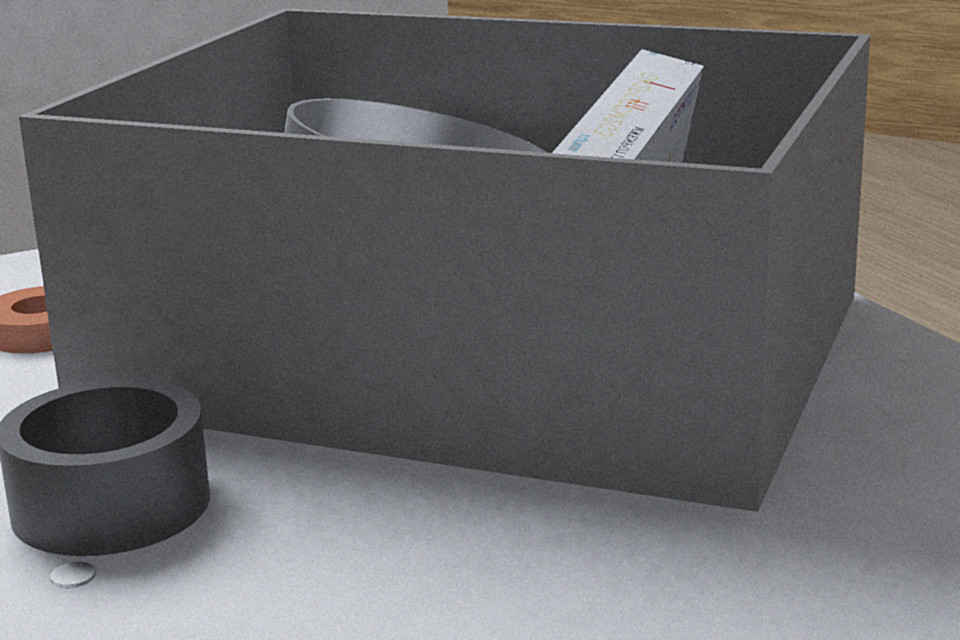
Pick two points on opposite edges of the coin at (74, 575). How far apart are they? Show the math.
True size ~ 2.0 cm
Endpoints: (51, 575), (95, 575)
Apparent size = 95 - 51 = 44 px
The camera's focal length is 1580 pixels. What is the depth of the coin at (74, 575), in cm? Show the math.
Depth = focal length * true size / apparent size = 1580 * 2.0 / 44 = 71.8 cm
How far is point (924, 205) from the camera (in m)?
3.52
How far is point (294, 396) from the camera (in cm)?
83.7
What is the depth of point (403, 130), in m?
1.06
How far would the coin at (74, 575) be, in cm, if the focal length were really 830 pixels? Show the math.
Depth = focal length * true size / apparent size = 830 * 2.0 / 44 = 37.7 cm
